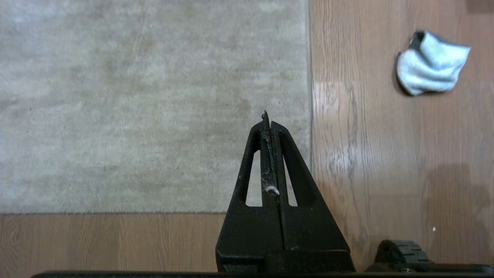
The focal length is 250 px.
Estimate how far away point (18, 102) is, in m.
0.656
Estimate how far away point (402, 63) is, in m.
0.629
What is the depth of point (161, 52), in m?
0.662
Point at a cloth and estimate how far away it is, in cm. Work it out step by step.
Pixel: (430, 63)
Endpoints: (398, 54), (458, 78)
Span in pixels = √((458 − 398)² + (78 − 54)²) = 65 px
Real span ≈ 15.3 cm
Distance from the camera = focal length × real span ÷ span in pixels = 250 × 15.3 ÷ 65 = 58.8 cm
